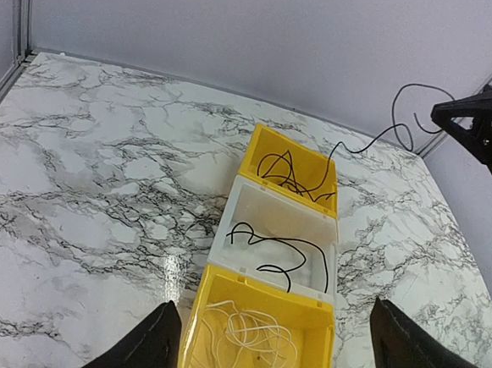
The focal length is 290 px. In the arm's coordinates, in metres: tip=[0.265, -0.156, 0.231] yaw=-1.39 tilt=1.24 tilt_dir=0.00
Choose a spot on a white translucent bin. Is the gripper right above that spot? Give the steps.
White translucent bin: at (273, 215)
Going straight down, the gripper lands at: (188, 353)
Offset right in the image ≈ 0.091 m
Offset up in the image ≈ 0.184 m
Image right, in the arm's axes = (cos(yaw), sin(yaw)) = (cos(-1.39), sin(-1.39)) = (0.180, -0.984)
Image up, in the arm's axes = (-sin(yaw), cos(yaw)) = (0.984, 0.180)
Move = offset right × image right + offset up × image up = 0.091 × (0.180, -0.984) + 0.184 × (0.984, 0.180) = (0.197, -0.056) m
Target = tip + move = (0.265, -0.156) + (0.197, -0.056) = (0.462, -0.212) m
Length of the move = √(0.197² + (-0.056)²) = 0.205 m
Lined up (within 0.02 m)? 0.205 ≥ 0.02, so no
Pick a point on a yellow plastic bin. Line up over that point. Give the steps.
Yellow plastic bin: at (268, 144)
Going straight down, the gripper lands at: (188, 353)
Offset right in the image ≈ 0.078 m
Offset up in the image ≈ 0.303 m
Image right, in the arm's axes = (cos(yaw), sin(yaw)) = (cos(-1.39), sin(-1.39)) = (0.180, -0.984)
Image up, in the arm's axes = (-sin(yaw), cos(yaw)) = (0.984, 0.180)
Move = offset right × image right + offset up × image up = 0.078 × (0.180, -0.984) + 0.303 × (0.984, 0.180) = (0.312, -0.022) m
Target = tip + move = (0.265, -0.156) + (0.312, -0.022) = (0.577, -0.178) m
Length of the move = √(0.312² + (-0.022)²) = 0.313 m
Lined up before the move (within 0.02 m)? 0.313 ≥ 0.02, so no
